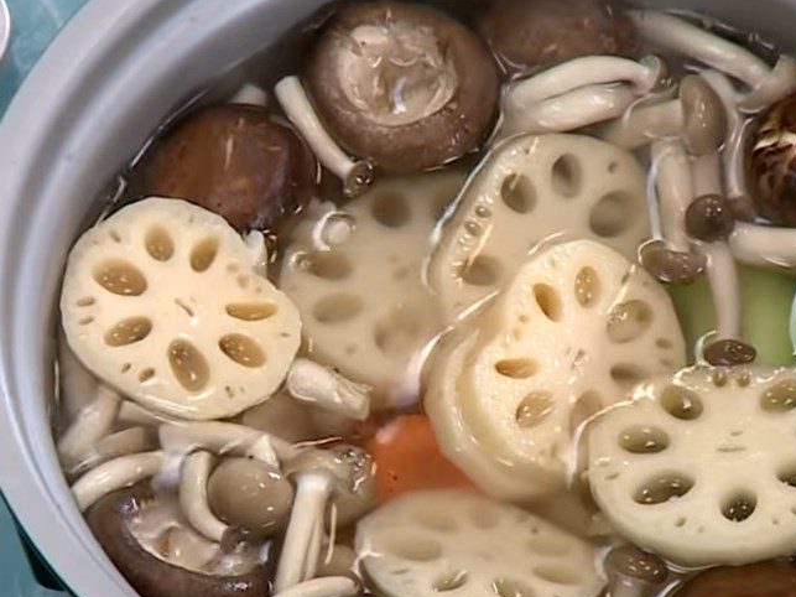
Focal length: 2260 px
Width-wise, the carrot slice at [411, 458] comes in at 3cm.
Seen from the camera, the carrot slice at [411, 458] lies at a depth of 57cm.
